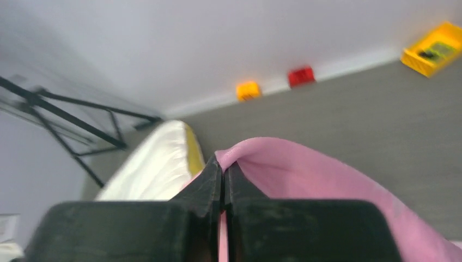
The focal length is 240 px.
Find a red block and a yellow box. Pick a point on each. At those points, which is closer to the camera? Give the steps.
Red block: pixel (301, 76), depth: about 57.9 cm
Yellow box: pixel (433, 48), depth: about 47.5 cm
Comparison: 47.5 < 57.9
Closer to the camera: yellow box
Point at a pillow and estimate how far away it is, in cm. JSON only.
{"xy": [152, 169], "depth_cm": 56.6}
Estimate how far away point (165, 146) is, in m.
0.594
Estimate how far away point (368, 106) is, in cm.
49.9
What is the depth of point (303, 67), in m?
0.579
